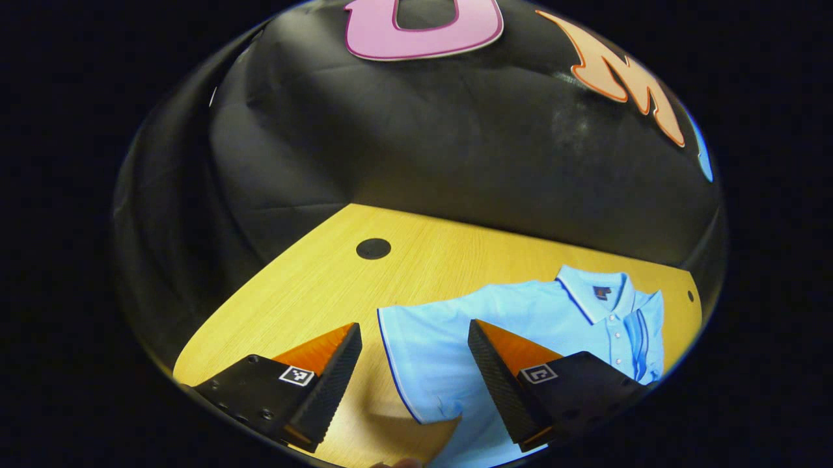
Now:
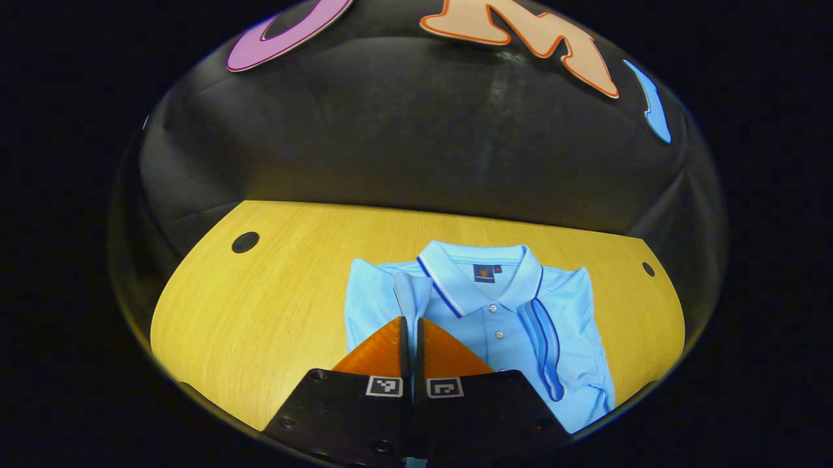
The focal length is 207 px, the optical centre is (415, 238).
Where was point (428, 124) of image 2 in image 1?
[571, 163]
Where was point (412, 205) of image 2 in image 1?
[539, 232]
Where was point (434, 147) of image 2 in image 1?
[571, 183]
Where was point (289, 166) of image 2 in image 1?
[431, 176]
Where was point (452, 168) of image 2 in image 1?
[579, 202]
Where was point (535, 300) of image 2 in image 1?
[638, 311]
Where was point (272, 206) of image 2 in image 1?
[392, 214]
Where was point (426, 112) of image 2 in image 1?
[571, 153]
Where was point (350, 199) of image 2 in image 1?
[486, 219]
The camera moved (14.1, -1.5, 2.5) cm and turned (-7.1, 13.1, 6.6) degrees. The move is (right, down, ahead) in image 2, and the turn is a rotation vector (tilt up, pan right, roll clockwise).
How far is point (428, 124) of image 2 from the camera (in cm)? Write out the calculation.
Match in image 1: (571, 163)
Lens distortion: too large to triangulate
Depth by eye: about 22.2 cm
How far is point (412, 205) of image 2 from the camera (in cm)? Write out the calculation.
Match in image 1: (539, 232)
Lens distortion: too large to triangulate
Depth by eye: about 32.9 cm
